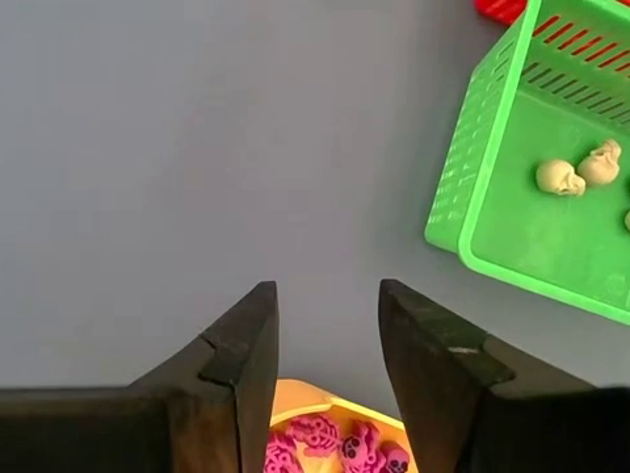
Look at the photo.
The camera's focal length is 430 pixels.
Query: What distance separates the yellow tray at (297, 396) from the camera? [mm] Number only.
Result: 166
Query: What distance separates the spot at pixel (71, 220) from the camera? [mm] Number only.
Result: 172
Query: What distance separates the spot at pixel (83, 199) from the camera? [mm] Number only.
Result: 173
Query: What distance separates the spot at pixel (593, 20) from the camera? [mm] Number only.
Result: 171
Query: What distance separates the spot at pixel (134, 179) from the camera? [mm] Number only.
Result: 178
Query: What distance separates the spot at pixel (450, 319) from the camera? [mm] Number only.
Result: 83
